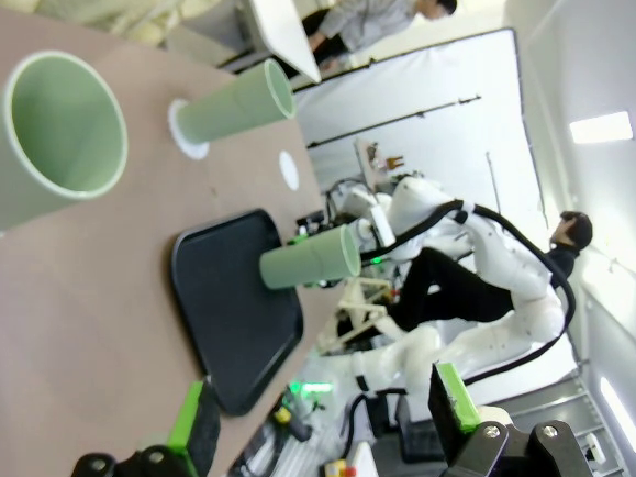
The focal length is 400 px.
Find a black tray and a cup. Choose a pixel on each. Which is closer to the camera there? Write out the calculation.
Black tray: pixel (244, 326), depth ≈ 60.4 cm
Cup: pixel (44, 151), depth ≈ 23.5 cm
Depths: 23.5 < 60.4
Answer: cup
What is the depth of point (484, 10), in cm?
322.3
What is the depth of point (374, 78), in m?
2.606
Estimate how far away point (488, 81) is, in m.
2.454
